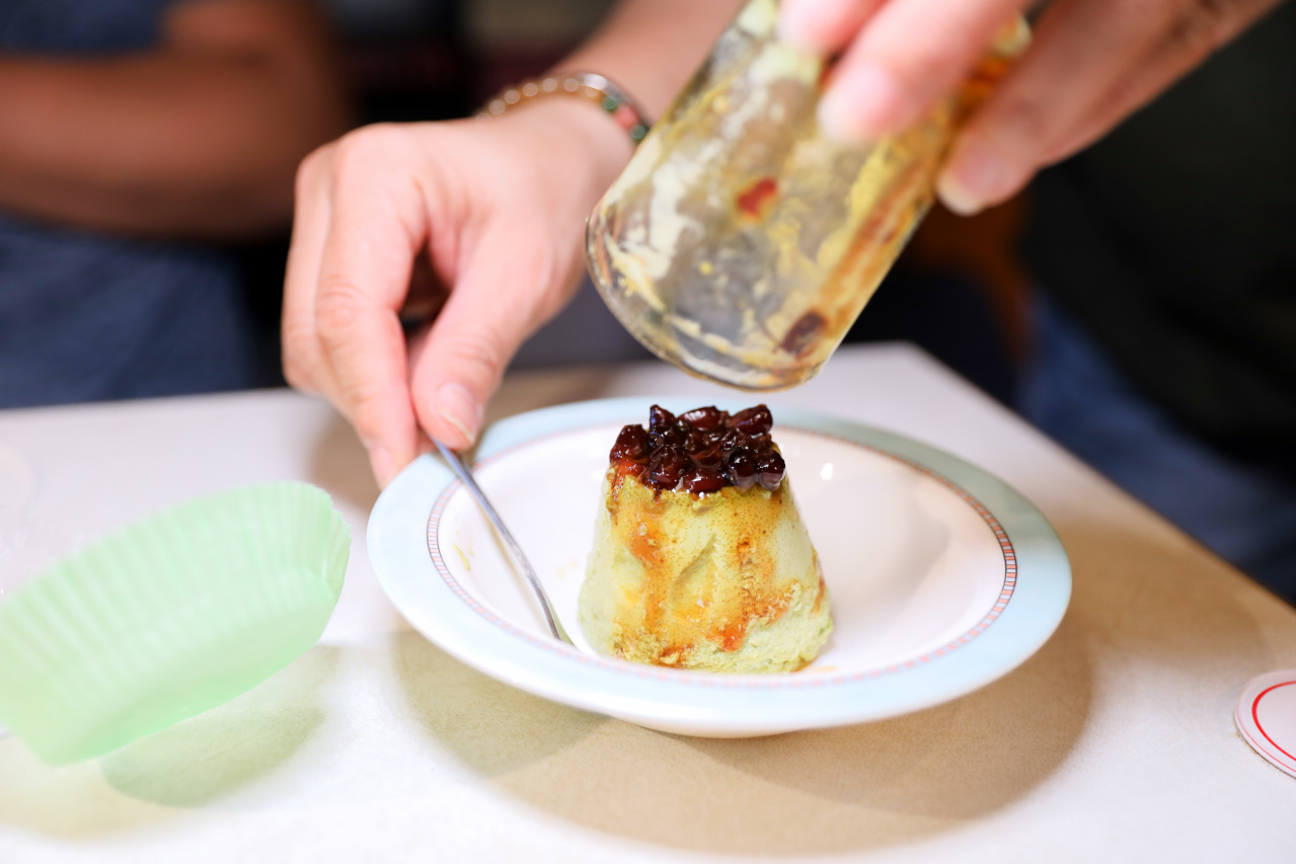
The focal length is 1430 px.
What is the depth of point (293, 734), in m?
0.317
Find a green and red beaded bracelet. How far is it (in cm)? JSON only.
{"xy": [580, 89], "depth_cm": 47.6}
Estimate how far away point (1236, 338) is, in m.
0.558
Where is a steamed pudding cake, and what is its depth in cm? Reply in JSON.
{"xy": [704, 551], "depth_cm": 34.8}
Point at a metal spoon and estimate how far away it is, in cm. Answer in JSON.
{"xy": [507, 539], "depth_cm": 35.6}
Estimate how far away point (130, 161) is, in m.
0.584
